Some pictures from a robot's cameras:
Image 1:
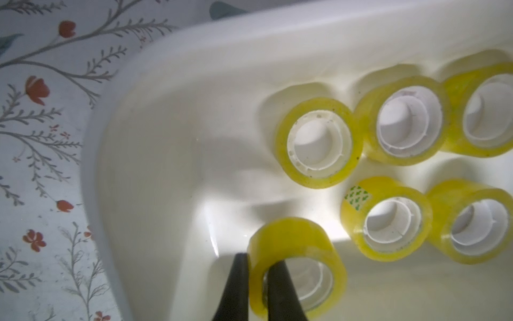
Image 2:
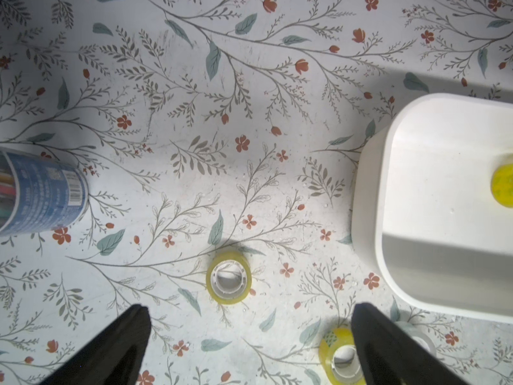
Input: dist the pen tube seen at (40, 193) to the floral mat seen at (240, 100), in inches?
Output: 7.8 inches
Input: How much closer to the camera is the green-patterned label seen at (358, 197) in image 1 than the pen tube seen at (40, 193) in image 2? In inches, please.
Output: 2.0 inches
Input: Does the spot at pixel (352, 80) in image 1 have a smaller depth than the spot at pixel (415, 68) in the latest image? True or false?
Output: True
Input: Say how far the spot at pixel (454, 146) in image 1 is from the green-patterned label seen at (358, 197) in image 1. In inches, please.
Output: 2.3 inches
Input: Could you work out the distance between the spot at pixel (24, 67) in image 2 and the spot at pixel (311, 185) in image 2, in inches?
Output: 13.1 inches
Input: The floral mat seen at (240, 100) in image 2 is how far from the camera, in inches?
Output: 9.4 inches
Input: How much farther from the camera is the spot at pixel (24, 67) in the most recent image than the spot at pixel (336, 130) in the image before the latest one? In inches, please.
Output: 4.4 inches
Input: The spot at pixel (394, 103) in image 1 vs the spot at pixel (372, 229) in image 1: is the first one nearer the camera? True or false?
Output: True
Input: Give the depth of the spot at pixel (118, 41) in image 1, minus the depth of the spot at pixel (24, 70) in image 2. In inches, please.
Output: -4.4 inches
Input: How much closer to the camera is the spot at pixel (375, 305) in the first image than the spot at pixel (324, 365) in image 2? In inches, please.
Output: 4.0 inches
